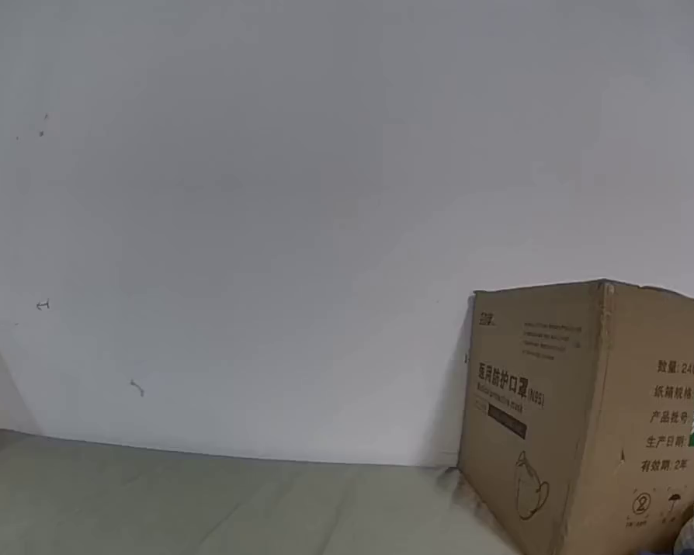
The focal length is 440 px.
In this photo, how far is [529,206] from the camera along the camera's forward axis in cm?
122.5

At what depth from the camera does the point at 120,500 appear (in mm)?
740

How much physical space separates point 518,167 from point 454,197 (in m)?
0.231

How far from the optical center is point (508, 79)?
1.254 meters

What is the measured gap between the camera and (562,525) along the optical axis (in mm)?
567

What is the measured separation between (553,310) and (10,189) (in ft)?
5.060

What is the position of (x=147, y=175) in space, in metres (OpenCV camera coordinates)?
(-0.563, -0.310, 1.177)

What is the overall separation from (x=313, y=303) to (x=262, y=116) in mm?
554

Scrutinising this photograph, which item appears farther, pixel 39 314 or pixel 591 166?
pixel 591 166

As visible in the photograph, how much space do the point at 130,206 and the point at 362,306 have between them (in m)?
0.718

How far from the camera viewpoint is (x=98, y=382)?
3.680 ft

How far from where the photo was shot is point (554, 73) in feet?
4.154

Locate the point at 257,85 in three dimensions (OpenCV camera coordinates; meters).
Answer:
(-0.258, -0.565, 1.213)

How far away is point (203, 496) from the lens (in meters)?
0.823

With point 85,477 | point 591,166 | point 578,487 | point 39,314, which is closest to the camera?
point 578,487

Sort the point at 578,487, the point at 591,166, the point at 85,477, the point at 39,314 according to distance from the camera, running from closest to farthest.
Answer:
the point at 578,487 → the point at 85,477 → the point at 39,314 → the point at 591,166

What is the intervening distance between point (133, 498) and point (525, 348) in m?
0.863

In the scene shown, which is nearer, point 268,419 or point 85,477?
point 85,477

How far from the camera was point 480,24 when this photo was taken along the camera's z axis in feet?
4.156

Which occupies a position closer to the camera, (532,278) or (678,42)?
(532,278)

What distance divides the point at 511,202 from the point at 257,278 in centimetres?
74.6

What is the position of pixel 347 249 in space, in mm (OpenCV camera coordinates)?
(1, -76, 1189)

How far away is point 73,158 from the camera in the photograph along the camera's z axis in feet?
3.832
